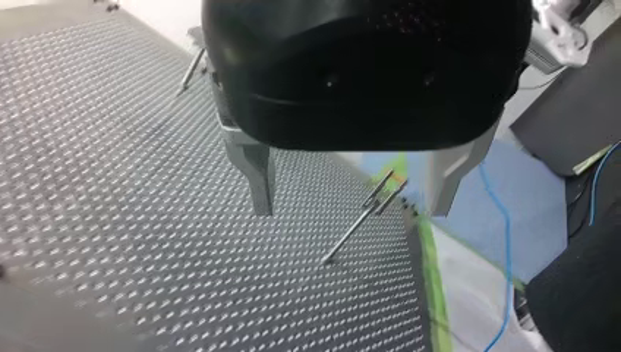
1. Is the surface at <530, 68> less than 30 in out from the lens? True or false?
False
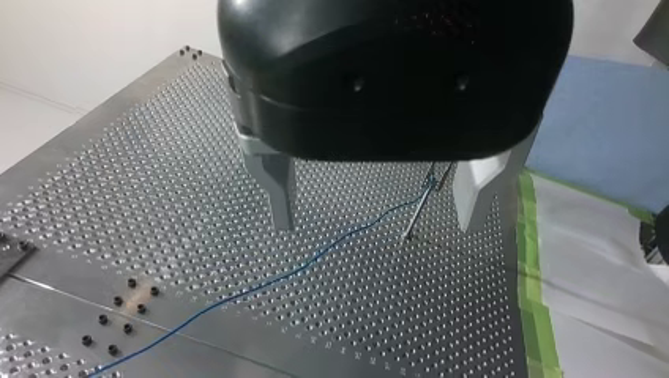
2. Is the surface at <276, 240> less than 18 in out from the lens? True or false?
False
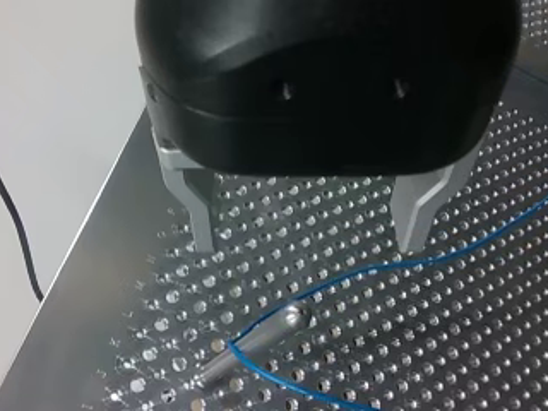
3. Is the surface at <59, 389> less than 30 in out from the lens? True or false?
True
